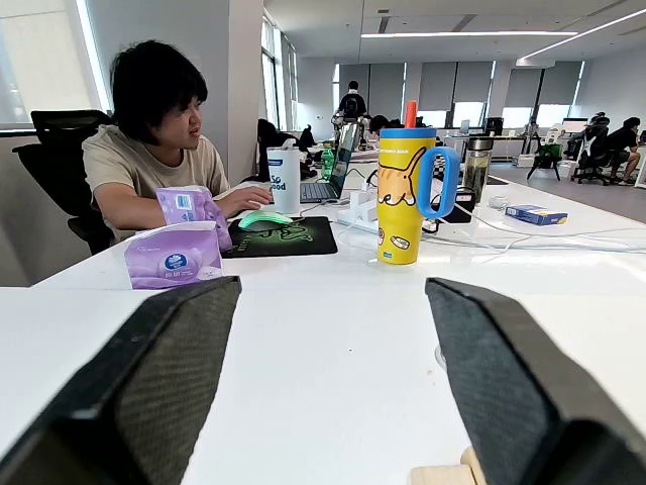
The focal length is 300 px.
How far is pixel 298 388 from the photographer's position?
259 millimetres

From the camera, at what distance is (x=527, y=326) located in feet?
0.204

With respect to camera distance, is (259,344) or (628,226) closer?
(259,344)

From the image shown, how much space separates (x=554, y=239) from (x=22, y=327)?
83.7cm

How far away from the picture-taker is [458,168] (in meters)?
0.409

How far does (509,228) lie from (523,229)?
0.087ft

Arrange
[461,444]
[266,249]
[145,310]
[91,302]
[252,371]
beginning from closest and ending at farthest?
[145,310] → [461,444] → [252,371] → [91,302] → [266,249]

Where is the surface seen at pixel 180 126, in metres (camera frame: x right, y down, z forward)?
(-0.389, -0.357, 0.798)

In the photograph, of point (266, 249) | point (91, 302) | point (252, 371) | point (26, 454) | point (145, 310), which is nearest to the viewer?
point (26, 454)

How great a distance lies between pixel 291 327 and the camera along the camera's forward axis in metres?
0.340

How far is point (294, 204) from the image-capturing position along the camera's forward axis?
0.836 meters

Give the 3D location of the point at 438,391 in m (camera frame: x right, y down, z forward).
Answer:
(0.091, 0.106, 0.255)

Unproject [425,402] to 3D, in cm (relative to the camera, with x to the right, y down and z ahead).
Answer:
(7.7, 11.1, 24.5)

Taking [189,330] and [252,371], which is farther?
[252,371]

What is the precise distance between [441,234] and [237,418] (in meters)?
0.545

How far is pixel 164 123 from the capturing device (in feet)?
2.585

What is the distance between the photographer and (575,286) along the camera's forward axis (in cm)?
42.5

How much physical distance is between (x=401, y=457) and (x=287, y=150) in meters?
0.737

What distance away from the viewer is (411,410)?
23.8 cm

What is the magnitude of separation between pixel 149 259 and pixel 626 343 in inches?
22.14

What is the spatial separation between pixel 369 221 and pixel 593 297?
0.386 metres

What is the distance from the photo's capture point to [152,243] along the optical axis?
416 millimetres

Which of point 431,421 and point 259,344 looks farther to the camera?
point 259,344
